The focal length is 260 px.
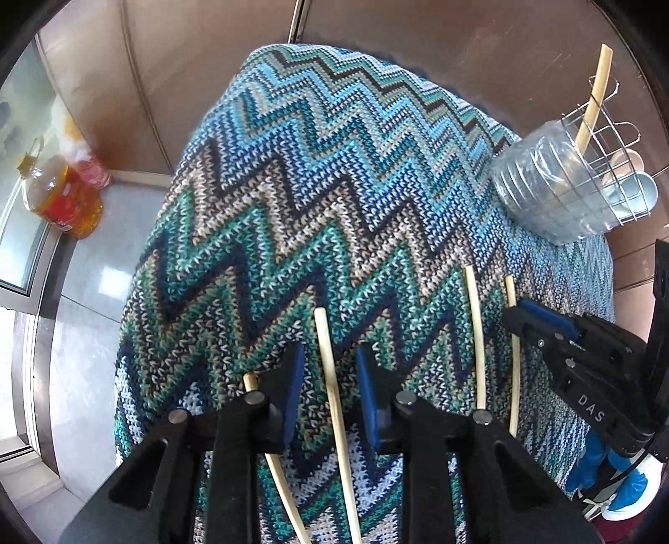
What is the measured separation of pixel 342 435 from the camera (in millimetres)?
113

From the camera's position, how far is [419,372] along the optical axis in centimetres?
13.1

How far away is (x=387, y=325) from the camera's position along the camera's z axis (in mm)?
133

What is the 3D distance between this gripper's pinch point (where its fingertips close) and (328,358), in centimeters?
1.0

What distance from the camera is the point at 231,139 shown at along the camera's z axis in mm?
126

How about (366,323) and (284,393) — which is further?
(366,323)

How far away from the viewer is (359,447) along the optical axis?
0.116 m

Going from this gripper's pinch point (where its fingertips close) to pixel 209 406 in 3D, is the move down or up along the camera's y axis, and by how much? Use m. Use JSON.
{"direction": "down", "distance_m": 0.025}

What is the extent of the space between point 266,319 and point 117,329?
0.636 m

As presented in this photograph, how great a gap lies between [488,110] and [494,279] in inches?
9.42

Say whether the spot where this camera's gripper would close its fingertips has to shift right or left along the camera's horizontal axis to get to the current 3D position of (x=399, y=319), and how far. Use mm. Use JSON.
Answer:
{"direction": "right", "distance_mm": 37}

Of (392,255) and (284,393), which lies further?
(392,255)

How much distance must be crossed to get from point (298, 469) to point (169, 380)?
79 millimetres

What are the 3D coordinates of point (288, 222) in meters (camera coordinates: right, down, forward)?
(-0.022, -0.031, 0.130)

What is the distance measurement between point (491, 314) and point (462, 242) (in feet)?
0.178

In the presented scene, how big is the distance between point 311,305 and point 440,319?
3.01 inches

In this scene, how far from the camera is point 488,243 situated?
0.164m

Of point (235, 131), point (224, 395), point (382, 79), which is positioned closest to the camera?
point (224, 395)

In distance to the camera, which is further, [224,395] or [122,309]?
[122,309]

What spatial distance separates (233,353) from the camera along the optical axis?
0.368ft

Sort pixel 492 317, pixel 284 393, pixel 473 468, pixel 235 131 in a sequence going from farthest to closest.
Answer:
pixel 492 317 > pixel 235 131 > pixel 284 393 > pixel 473 468

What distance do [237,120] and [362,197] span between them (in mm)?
93

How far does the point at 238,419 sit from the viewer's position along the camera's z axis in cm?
6.7

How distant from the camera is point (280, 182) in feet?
0.436

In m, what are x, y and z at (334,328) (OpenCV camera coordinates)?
(0.002, 0.023, 0.127)

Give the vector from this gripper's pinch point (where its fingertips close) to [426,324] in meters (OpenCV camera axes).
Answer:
(0.055, -0.011, 0.008)

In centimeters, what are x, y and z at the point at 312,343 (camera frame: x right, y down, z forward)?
(-0.9, 3.0, 12.3)
